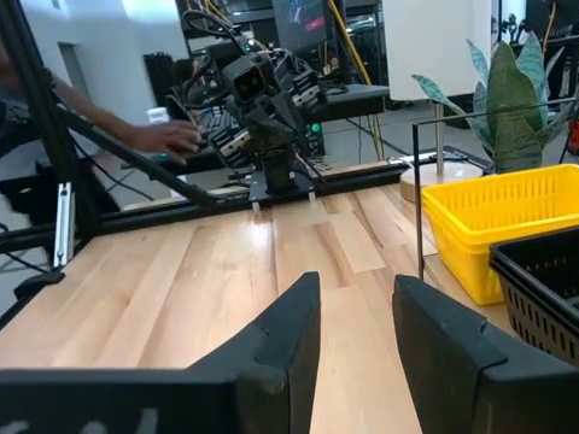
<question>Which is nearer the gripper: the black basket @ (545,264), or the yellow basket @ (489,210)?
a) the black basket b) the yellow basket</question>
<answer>a) the black basket</answer>
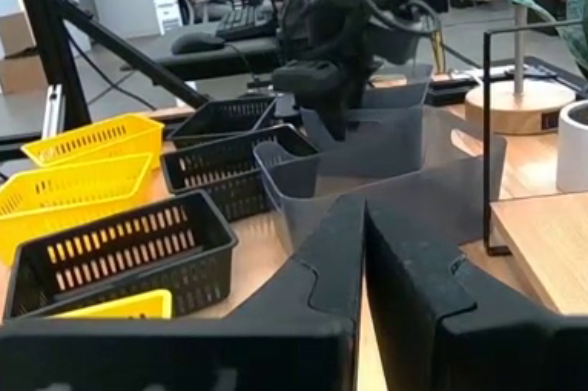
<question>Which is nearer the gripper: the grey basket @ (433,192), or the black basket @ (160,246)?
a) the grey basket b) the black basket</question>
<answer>a) the grey basket</answer>
